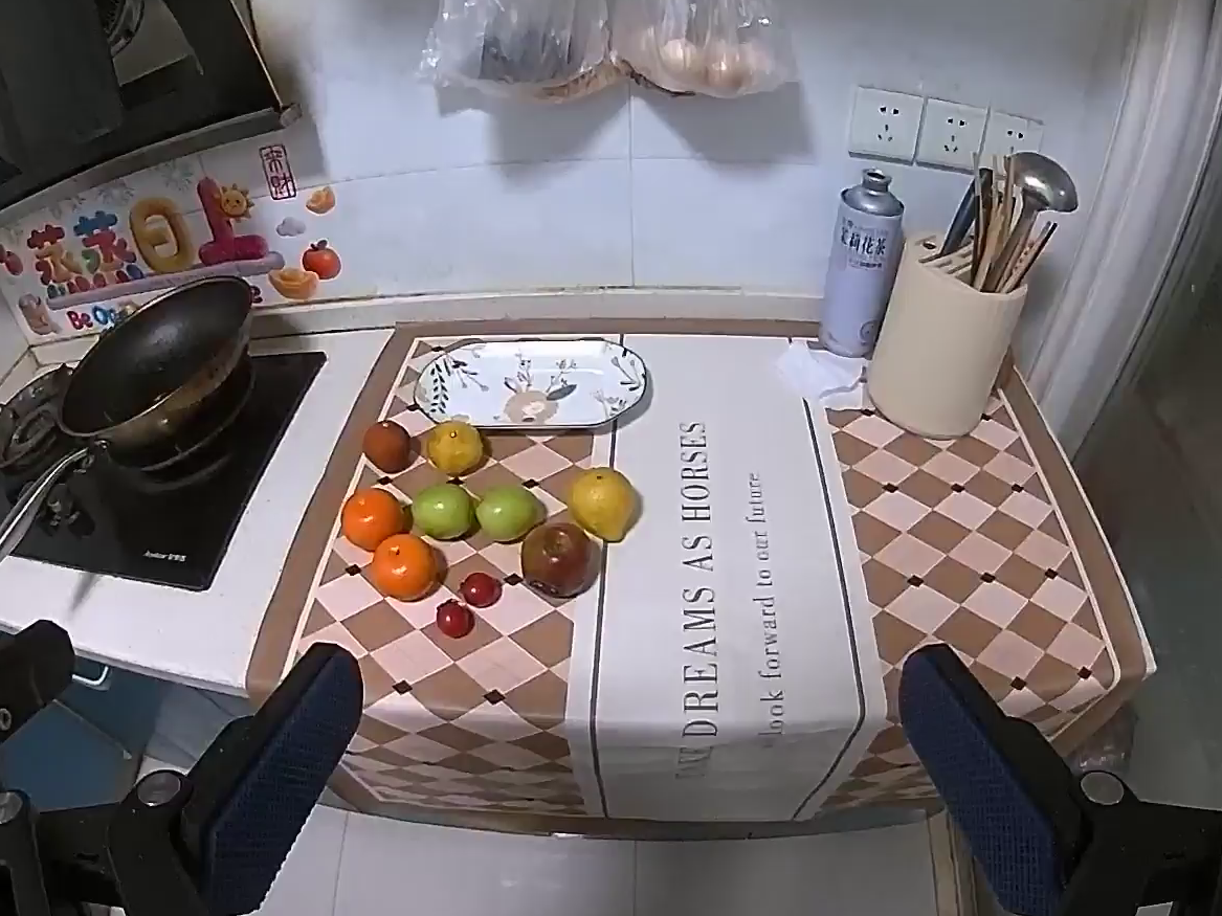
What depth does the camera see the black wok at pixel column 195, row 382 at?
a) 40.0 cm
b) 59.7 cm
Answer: b
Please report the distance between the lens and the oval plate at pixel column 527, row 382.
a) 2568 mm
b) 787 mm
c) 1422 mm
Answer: b
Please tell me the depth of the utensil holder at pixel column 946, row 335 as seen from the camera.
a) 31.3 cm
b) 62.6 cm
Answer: b
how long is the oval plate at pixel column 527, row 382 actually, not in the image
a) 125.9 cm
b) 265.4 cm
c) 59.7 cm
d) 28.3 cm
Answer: d
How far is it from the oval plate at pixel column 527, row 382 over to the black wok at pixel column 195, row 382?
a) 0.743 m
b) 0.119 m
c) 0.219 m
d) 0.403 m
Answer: d
